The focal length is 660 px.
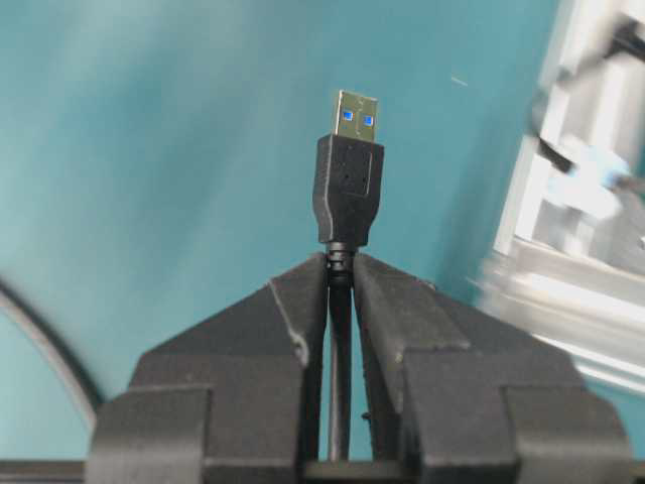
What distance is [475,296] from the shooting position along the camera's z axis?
0.220m

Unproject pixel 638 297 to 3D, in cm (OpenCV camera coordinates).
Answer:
(9.6, 1.4, 19.6)

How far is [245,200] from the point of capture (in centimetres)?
22.7

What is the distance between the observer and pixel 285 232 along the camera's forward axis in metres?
0.224

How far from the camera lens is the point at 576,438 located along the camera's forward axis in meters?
0.068

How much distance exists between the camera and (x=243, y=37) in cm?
24.7

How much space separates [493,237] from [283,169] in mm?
77

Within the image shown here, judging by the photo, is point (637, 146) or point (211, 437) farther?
point (637, 146)

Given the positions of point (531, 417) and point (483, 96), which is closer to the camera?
point (531, 417)

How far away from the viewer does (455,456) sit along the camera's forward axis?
6.6cm

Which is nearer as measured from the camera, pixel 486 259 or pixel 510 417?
pixel 510 417

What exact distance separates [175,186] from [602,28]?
0.159m

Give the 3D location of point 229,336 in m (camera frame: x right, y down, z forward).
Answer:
(-0.012, 0.012, 0.089)

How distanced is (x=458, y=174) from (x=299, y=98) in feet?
0.210

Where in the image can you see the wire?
(347,192)

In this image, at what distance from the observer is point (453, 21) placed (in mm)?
253

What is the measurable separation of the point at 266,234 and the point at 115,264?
0.168 feet

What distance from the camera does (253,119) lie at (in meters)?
0.237
